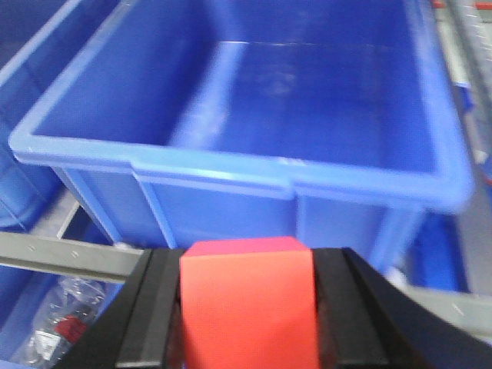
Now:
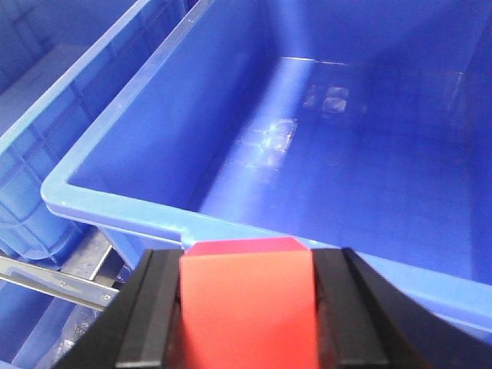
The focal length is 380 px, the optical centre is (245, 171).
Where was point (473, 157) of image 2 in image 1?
[381, 111]
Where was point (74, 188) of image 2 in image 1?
[38, 138]
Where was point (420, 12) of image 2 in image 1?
out of view
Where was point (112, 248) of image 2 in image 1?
[75, 211]
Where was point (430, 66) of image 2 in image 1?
[345, 41]
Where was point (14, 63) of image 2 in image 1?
out of view
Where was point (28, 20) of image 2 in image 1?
out of view
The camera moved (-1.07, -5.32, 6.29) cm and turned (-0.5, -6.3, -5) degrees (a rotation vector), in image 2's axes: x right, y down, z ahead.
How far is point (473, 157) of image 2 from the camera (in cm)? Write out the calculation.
Same point in image 1: (381, 111)
Lens distortion: small
Without the rotation = (381, 111) rotated by (0.5, 6.3, 5) degrees = (436, 119)
Shift in y = 119 − 157 = -38 px
Pixels from centre = 119 − 171 = -52 px
Depth = (focal length × move down − pixels from centre × move ahead) ÷ shift = (380 × (-5.32) − (-52) × 6.29) ÷ (-38) = (-2021.6 − (-327.08)) ÷ (-38) = -1694.52 ÷ (-38) = 44.6 cm
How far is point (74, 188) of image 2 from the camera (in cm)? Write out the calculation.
Same point in image 1: (38, 138)
Lens distortion: small
Without the rotation = (38, 138) rotated by (0.5, 6.3, 5) degrees = (93, 121)
Shift in y = 121 − 188 = -67 px
Pixels from centre = 121 − 171 = -50 px
Depth = (focal length × move down − pixels from centre × move ahead) ÷ shift = (380 × (-5.32) − (-50) × 6.29) ÷ (-67) = (-2021.6 − (-314.5)) ÷ (-67) = -1707.1 ÷ (-67) = 25.5 cm
